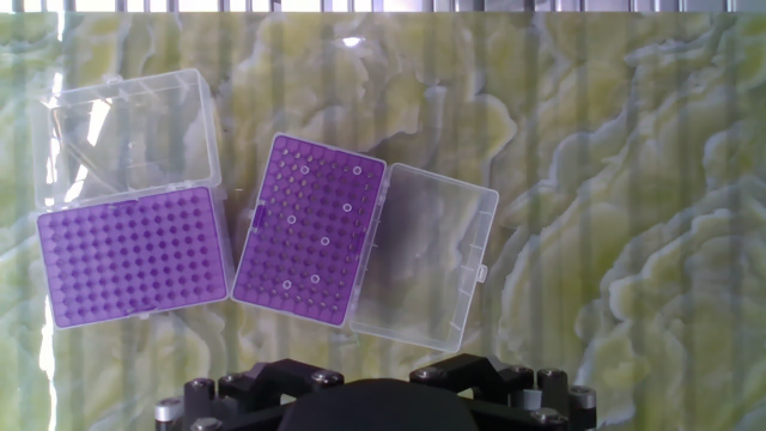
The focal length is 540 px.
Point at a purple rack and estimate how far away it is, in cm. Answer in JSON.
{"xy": [320, 189], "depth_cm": 37.8}
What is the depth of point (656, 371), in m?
0.428
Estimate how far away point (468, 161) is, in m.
0.425
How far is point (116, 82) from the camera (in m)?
0.418
